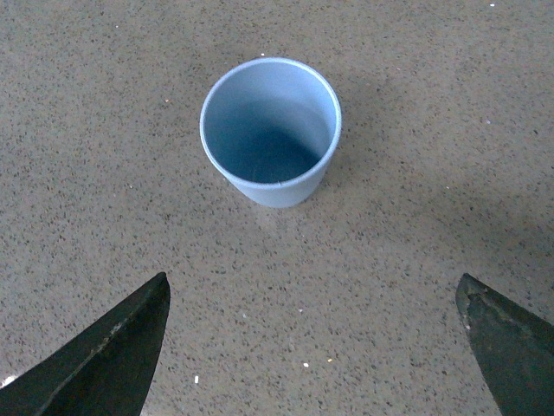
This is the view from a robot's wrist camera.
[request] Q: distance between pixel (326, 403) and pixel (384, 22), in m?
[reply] Roughly 0.337 m in a straight line.
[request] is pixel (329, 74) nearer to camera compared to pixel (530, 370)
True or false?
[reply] False.
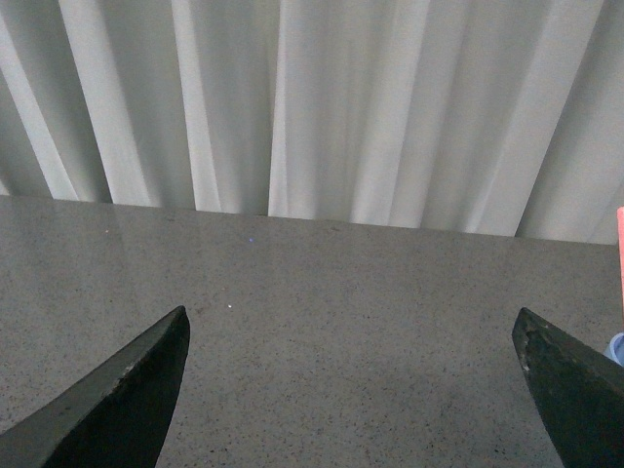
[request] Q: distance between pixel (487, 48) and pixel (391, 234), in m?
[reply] Roughly 0.307 m in a straight line.
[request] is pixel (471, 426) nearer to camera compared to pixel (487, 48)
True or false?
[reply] True.
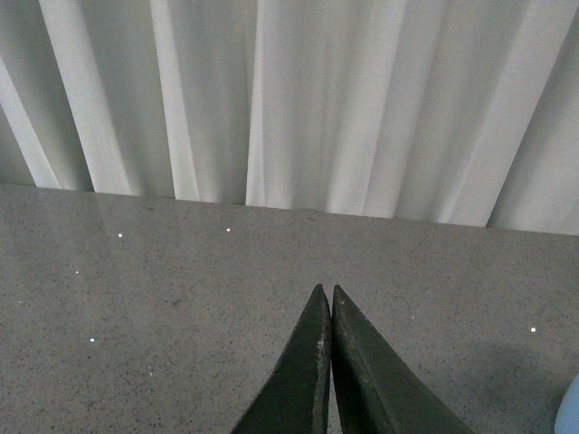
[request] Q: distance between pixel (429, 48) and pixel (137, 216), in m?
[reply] Roughly 0.526 m in a straight line.
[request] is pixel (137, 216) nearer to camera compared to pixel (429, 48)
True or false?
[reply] False.
